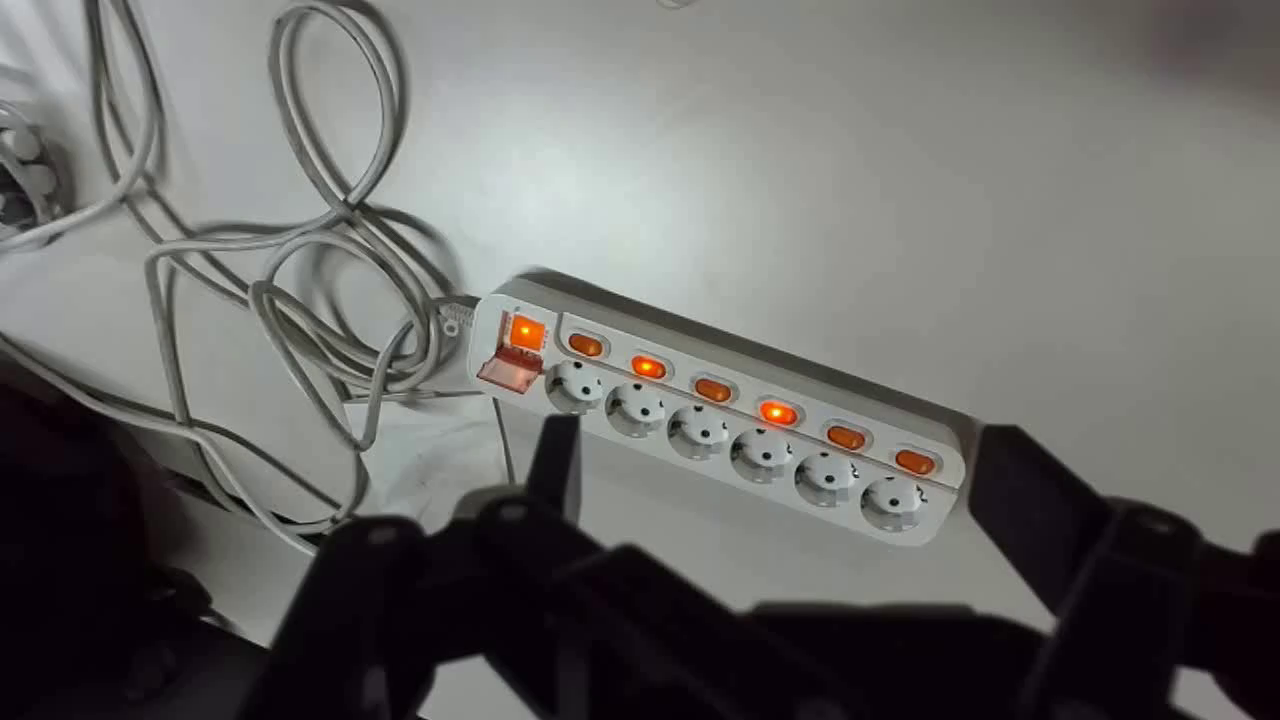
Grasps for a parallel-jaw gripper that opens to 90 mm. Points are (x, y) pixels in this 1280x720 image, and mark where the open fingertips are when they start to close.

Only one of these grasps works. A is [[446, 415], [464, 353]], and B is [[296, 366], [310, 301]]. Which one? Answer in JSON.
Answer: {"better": "B", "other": "misses"}

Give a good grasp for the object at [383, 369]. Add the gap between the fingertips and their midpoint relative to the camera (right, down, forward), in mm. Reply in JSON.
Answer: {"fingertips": [[347, 402], [374, 317]], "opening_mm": 75, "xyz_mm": [-196, -1, 506]}

